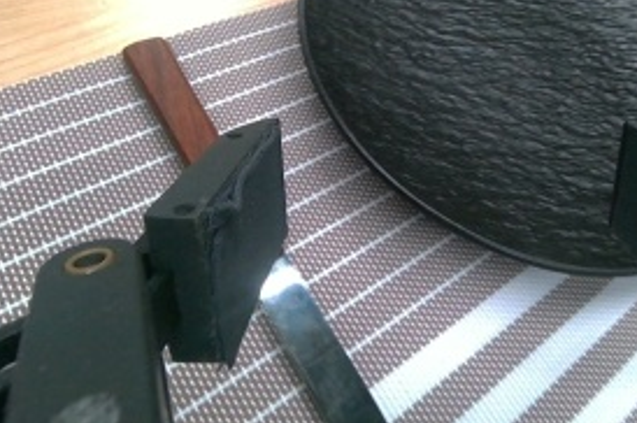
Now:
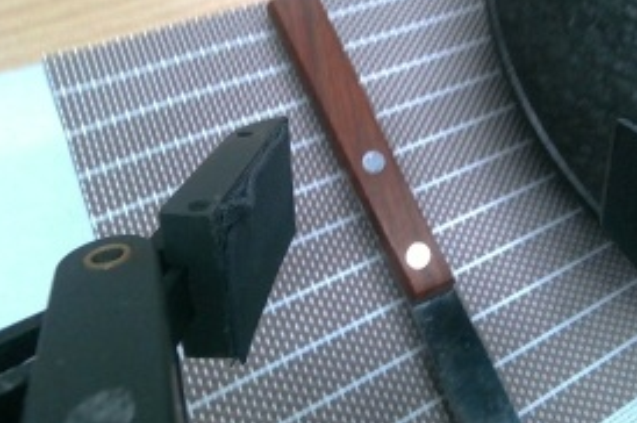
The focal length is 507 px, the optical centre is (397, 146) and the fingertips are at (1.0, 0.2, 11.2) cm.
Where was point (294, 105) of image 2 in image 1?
[149, 131]
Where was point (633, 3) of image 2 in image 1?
[432, 26]
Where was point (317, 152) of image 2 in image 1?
[169, 167]
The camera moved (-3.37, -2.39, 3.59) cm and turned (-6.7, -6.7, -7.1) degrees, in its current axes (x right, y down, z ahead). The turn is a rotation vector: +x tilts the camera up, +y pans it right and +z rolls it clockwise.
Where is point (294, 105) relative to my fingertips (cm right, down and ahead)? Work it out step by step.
Same point in image 1: (149, 131)
Lens distortion: small
Without the rotation = (149, 131) rotated by (6.7, 6.7, 7.1) degrees = (223, 47)
Disparity in x = 223 - 294 = -71 px
Pixels from centre = 223 - 397 = -174 px
Depth = (focal length · move right - pixels from centre · move ahead) / disparity = (507 · (-3.37) - (-174) · 3.59) / (-71) = (-1708.59 - (-624.66)) / (-71) = -1083.93 / (-71) = 15.3 cm
Right of the camera = (x - centre x) · depth / focal length = (294 - 397) · 15.3 / 507 = -3.1 cm
Down from the camera = (y - centre y) · depth / focal length = (105 - 146) · 15.3 / 507 = -1.2 cm
Offset = (right, down, depth) - fingertips = (-3.1, -1.2, 15.3) - (1.0, 0.2, 11.2) = (-4.1, -1.4, 4.1) cm
Between the fingers? no
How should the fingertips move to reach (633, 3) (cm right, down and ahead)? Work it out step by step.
Same point in image 1: (432, 26)
Lens distortion: small
Without the rotation = (432, 26) rotated by (6.7, 6.7, 7.1) degrees = (514, -32)
Disparity in x = 514 - 633 = -119 px
Pixels from centre = 514 - 397 = 117 px
Depth = (focal length · move right - pixels from centre · move ahead) / disparity = (507 · (-3.37) - 117 · 3.59) / (-119) = (-1708.59 - 420.03) / (-119) = -2128.62 / (-119) = 17.9 cm
Right of the camera = (x - centre x) · depth / focal length = (633 - 397) · 17.9 / 507 = 8.3 cm
Down from the camera = (y - centre y) · depth / focal length = (3 - 146) · 17.9 / 507 = -5.0 cm
Offset = (right, down, depth) - fingertips = (8.3, -5.0, 17.9) - (1.0, 0.2, 11.2) = (7.3, -5.2, 6.7) cm
Between the fingers? no
